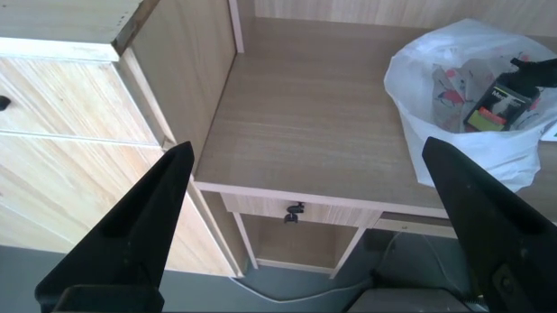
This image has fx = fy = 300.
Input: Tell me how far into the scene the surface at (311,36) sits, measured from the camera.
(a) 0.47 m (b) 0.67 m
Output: (b) 0.67 m
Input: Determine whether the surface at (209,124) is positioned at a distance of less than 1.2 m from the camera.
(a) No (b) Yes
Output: (b) Yes
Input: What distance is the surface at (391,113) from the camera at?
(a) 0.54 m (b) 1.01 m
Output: (a) 0.54 m
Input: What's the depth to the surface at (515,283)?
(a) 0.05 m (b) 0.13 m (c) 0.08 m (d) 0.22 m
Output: (c) 0.08 m
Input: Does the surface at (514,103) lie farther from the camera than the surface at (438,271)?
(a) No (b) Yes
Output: (a) No
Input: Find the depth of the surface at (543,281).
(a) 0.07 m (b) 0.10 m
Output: (a) 0.07 m
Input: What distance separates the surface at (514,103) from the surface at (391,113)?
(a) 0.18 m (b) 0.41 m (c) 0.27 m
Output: (a) 0.18 m
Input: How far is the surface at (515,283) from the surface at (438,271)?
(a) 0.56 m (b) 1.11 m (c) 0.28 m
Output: (b) 1.11 m
